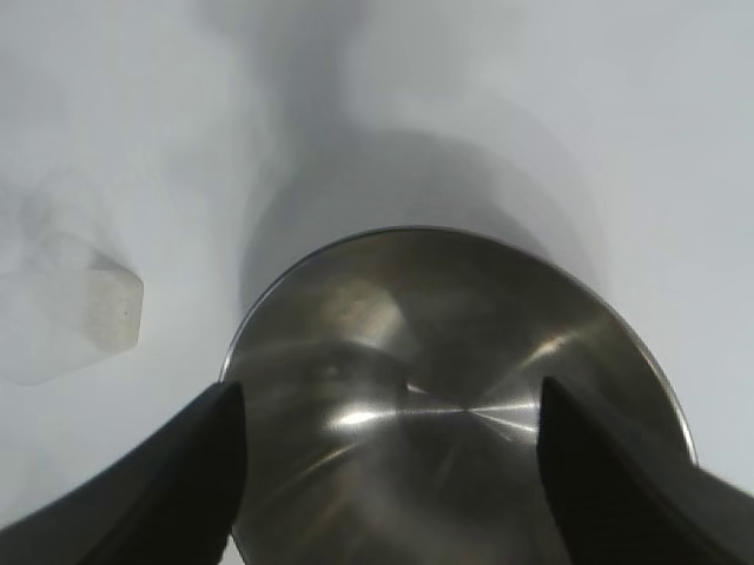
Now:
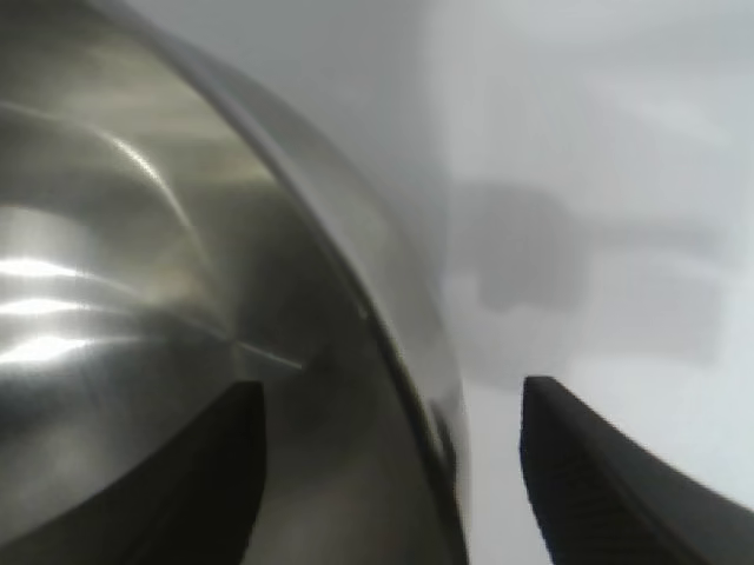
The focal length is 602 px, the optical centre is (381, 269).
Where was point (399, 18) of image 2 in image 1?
[398, 220]
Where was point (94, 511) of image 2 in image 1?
on the gripper
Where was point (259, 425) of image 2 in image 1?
on the gripper
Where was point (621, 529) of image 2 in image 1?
on the gripper
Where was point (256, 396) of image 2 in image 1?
on the gripper
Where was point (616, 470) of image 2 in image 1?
on the gripper
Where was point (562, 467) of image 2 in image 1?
on the gripper
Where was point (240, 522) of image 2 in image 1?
on the gripper
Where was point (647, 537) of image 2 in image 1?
on the gripper
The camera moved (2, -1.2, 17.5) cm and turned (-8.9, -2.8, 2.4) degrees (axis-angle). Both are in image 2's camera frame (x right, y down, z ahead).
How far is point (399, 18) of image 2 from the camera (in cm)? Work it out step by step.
Match in image 1: (398, 220)
Lens distortion: small
With the camera's turn undone = (398, 220) rotated by (8.9, 2.8, -2.4) degrees = (424, 122)
Disparity in y = 122 - 18 = 104 px
Pixels from centre = 122 - 269 = -147 px
Depth = (focal length * move down - pixels from centre * move ahead) / disparity = (602 * (-1.2) - (-147) * 17.5) / 104 = (-722.4 - (-2572.5)) / 104 = 1850.1 / 104 = 17.8 cm
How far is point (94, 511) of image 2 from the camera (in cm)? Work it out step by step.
Match in image 1: it moves with the camera, so can't triangulate
Depth by eye ~ 7.5 cm
